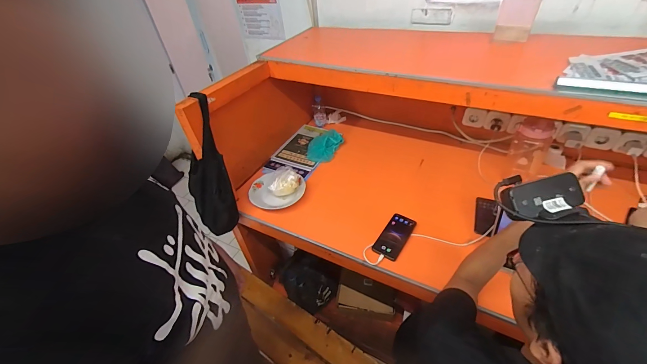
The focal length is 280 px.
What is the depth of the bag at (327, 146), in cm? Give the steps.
Edge pixels: (334, 130), (312, 161)
Real size across the line of sight ≈ 17.6 cm
Apparent size = √((334 - 312)² + (161 - 130)²) = 38 px
Distance = focal length · real size / apparent size = 280 · 17.6 / 38 = 129.7 cm
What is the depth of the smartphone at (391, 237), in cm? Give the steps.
Edge pixels: (407, 217), (384, 257)
Real size across the line of sight ≈ 14.6 cm
Apparent size = √((407 - 384)² + (257 - 217)²) = 46 px
Distance = focal length · real size / apparent size = 280 · 14.6 / 46 = 88.9 cm
